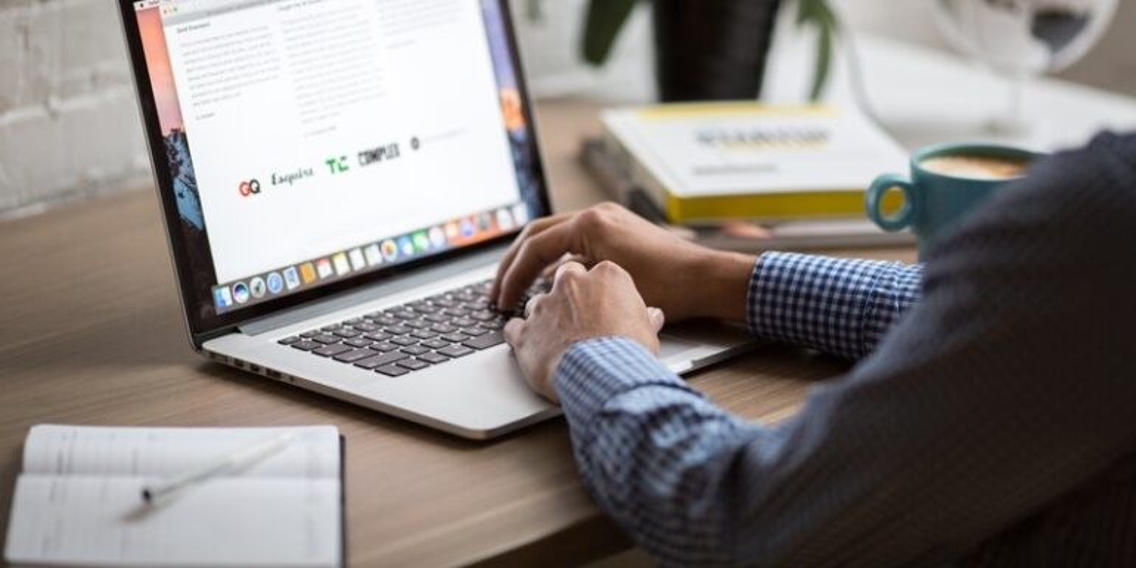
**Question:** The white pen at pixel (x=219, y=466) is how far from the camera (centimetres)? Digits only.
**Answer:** 115.2

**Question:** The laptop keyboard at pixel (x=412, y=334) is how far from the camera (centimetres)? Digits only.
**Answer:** 136.3

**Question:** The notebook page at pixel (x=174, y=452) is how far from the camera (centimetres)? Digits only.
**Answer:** 117.6

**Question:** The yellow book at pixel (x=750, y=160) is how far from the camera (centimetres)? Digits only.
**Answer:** 161.6

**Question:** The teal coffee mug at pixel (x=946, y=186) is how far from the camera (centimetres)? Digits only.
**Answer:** 143.8

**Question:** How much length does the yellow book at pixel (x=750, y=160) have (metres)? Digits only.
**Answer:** 0.239

